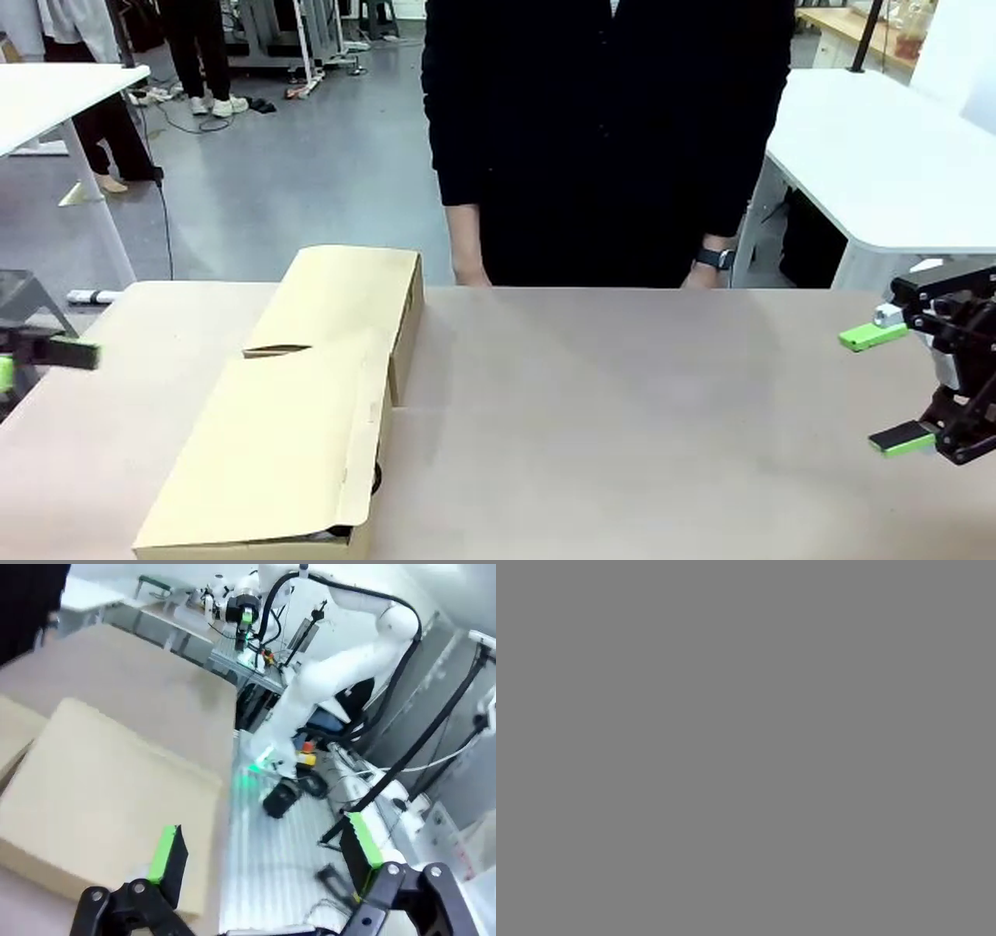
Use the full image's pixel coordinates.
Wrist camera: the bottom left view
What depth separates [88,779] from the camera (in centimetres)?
27.5

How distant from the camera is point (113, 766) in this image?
0.305 meters

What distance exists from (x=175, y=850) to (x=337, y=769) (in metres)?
1.051

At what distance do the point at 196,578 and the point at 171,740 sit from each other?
3.159m

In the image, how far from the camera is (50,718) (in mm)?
426

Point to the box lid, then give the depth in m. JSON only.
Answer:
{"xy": [101, 805], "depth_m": 0.267}

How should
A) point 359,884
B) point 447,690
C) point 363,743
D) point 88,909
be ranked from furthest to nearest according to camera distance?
point 363,743 > point 447,690 > point 359,884 > point 88,909

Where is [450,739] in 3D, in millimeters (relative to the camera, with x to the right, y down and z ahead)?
(1822, -132, 2066)

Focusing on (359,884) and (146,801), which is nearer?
(359,884)

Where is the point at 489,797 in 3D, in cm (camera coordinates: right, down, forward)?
(190.9, 33.7, 161.0)

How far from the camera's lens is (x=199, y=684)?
870mm

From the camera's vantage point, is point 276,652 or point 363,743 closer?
point 276,652

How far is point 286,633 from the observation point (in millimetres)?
3041

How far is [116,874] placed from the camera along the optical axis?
231mm

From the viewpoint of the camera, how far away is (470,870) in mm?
619

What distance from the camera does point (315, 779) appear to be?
107.2 cm

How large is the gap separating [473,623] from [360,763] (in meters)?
2.390

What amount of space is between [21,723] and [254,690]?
216.5cm
